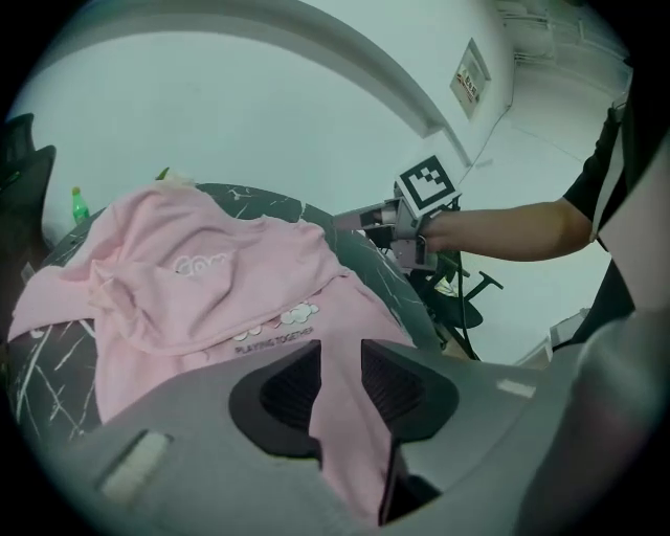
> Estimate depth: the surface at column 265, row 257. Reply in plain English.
It's about 25.4cm away.
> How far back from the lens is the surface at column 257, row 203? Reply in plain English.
It's roughly 41.0cm from the lens.
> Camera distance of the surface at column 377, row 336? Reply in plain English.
It's about 20.3cm away.
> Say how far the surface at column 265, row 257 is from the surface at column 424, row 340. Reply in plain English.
I get 31.9cm.
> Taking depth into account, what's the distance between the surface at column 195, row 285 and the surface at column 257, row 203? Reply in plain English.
approx 32.8cm
